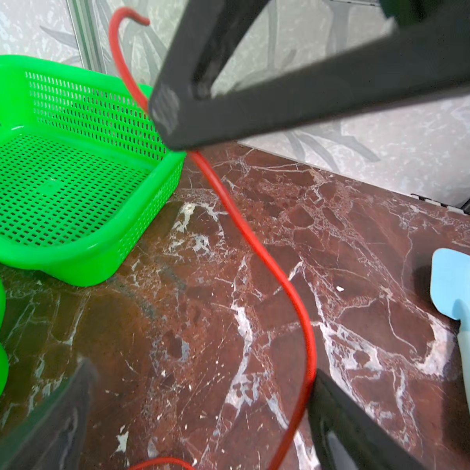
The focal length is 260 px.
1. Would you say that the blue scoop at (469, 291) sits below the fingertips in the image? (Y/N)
N.
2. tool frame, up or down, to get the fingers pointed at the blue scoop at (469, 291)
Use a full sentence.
In the tool frame, the vertical direction toward the blue scoop at (469, 291) is down.
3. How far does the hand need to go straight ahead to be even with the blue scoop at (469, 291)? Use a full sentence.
Projected onto the approach axis, the distance from the fingertips to the blue scoop at (469, 291) comes to 15.4cm.
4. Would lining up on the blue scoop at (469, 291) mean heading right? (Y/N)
Y
